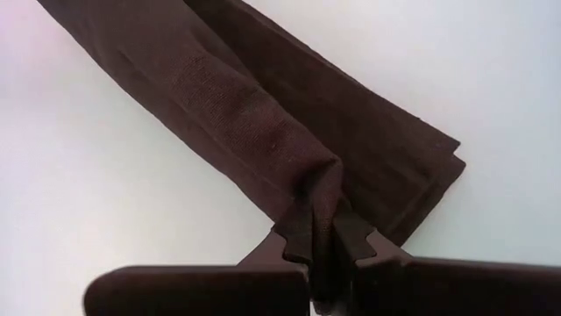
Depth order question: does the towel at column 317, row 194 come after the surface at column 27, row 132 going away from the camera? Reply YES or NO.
NO
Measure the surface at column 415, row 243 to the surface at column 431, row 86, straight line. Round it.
Estimated: 3 in.
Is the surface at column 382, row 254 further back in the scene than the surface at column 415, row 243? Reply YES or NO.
NO
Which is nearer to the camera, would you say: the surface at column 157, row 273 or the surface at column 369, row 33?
The surface at column 157, row 273 sits closer.
